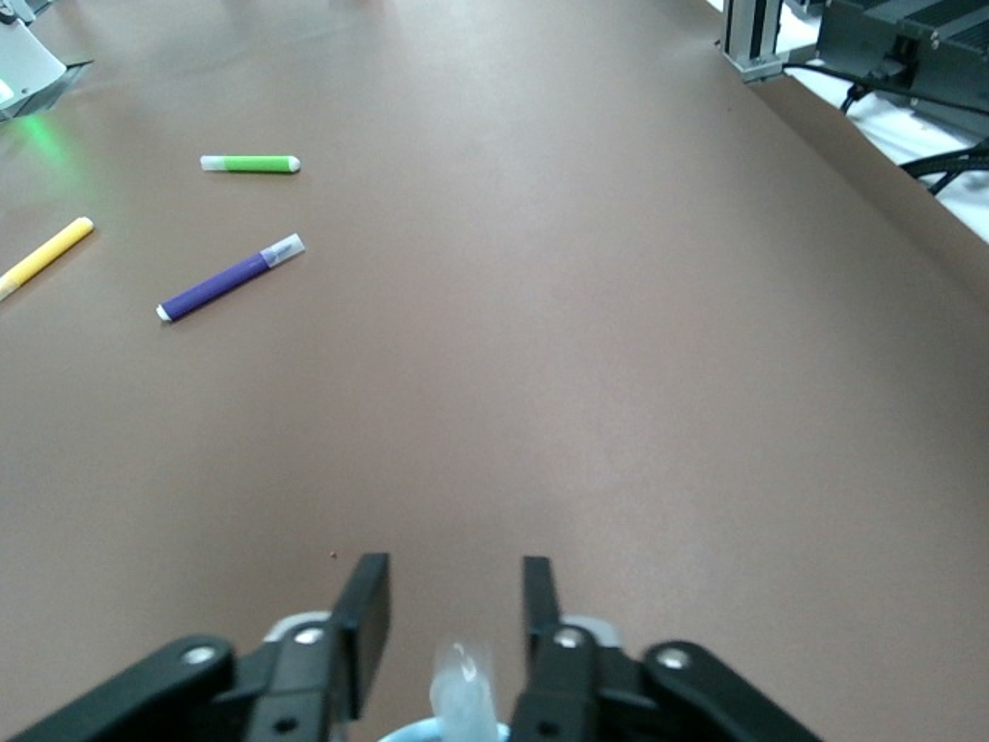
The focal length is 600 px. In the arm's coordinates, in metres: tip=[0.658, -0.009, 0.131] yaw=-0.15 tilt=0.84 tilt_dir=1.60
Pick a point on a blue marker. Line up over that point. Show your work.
Blue marker: pixel (272, 255)
Going straight down, the gripper lands at: (533, 699)
Offset right in the image ≈ -0.209 m
Offset up in the image ≈ 0.356 m
Image right, in the arm's axes = (cos(yaw), sin(yaw)) = (cos(-0.15), sin(-0.15)) = (0.989, -0.149)
Image up, in the arm's axes = (-sin(yaw), cos(yaw)) = (0.149, 0.989)
Move = offset right × image right + offset up × image up = -0.209 × (0.989, -0.149) + 0.356 × (0.149, 0.989) = (-0.154, 0.383) m
New position = tip + move = (0.658, -0.009) + (-0.154, 0.383) = (0.504, 0.374) m
Distance to move = √((-0.154)² + 0.383²) = 0.413 m
Already lined up (within 0.02 m)? 0.413 ≥ 0.02, so no
